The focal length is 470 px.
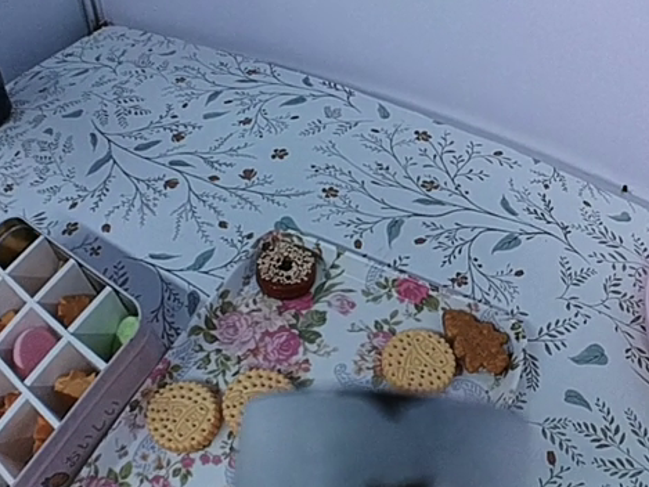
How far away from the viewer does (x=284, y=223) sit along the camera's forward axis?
0.390m

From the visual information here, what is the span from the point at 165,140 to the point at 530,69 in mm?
383

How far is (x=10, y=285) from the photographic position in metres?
0.292

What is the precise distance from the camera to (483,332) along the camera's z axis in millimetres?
302

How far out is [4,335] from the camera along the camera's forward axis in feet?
0.866

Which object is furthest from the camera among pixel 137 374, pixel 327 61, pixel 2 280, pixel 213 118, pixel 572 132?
pixel 327 61

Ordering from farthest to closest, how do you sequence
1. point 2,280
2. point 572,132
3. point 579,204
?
point 572,132 > point 579,204 > point 2,280

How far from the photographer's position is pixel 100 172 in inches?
17.47

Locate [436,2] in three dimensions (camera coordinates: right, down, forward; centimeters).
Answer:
(10.9, -24.5, 42.5)

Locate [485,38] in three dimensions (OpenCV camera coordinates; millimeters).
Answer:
(158, -207, 423)

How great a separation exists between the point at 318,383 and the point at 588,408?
18.5cm

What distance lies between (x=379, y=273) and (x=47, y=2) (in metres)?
0.743

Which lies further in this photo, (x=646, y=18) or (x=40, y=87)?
(x=40, y=87)

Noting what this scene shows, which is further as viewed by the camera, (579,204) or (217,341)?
(579,204)

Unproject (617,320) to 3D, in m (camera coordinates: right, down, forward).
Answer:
(0.228, 0.061, 0.316)

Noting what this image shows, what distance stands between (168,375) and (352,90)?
37.6 centimetres

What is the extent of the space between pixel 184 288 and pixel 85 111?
32.5 centimetres

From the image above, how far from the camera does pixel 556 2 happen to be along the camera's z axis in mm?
356

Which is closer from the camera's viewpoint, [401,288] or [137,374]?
[137,374]

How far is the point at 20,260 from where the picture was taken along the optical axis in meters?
0.304

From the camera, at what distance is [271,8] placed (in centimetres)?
54.3

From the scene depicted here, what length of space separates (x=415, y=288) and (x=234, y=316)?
0.428ft

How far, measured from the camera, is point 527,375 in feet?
0.961
